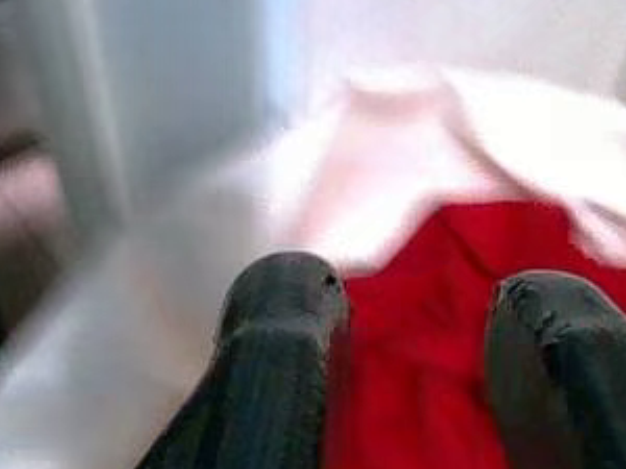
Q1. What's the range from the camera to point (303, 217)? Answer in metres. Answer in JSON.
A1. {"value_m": 0.249}

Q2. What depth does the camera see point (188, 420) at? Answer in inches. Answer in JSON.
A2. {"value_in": 2.7}

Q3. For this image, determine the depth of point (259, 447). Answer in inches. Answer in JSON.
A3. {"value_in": 2.5}

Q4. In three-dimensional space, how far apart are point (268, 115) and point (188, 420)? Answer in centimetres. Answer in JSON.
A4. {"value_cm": 19.8}

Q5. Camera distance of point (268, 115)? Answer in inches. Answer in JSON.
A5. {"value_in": 10.3}

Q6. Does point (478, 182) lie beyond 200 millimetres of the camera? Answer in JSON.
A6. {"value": true}

